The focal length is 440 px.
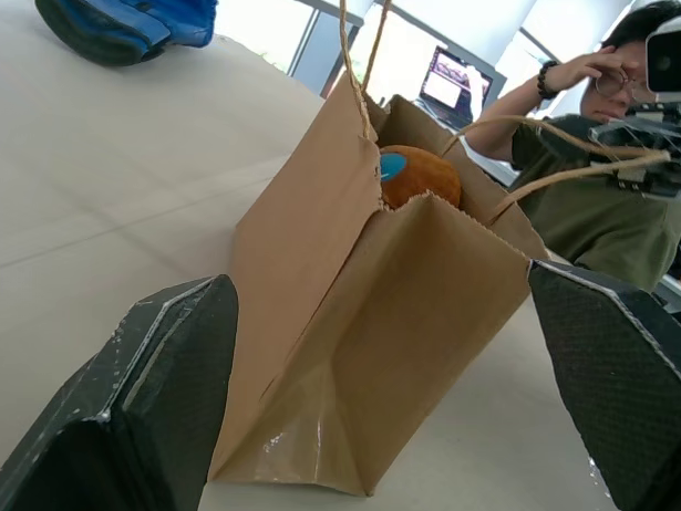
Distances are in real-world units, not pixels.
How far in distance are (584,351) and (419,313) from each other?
9.8 centimetres

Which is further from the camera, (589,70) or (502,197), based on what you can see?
(589,70)

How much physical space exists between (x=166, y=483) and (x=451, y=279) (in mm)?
127

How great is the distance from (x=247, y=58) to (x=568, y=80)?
61.5cm

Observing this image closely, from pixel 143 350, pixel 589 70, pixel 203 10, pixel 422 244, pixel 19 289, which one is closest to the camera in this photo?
pixel 143 350

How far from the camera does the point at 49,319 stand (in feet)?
0.668

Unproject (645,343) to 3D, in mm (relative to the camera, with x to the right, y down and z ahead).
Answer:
(45, 13, 64)

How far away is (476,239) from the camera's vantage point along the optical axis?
159 millimetres

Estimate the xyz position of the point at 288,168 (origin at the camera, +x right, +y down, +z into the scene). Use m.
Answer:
(-0.034, -0.057, 0.281)

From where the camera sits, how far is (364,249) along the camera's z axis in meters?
0.162

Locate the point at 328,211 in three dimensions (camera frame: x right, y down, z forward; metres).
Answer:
(-0.005, -0.020, 0.194)

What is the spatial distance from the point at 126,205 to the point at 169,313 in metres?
0.266

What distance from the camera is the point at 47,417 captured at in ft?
0.180

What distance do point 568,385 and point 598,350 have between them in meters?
0.013

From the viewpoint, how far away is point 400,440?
0.646ft

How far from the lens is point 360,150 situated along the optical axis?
191 millimetres

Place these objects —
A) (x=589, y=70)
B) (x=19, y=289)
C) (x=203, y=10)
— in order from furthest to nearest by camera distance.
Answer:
(x=589, y=70) > (x=203, y=10) > (x=19, y=289)

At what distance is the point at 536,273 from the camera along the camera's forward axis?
9.8 centimetres

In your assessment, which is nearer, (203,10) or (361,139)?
(361,139)

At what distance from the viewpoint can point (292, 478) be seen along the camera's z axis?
0.197 meters

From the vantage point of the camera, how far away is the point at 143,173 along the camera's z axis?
34.4 centimetres

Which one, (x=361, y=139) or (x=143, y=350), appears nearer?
(x=143, y=350)

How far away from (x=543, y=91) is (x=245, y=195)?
0.715m
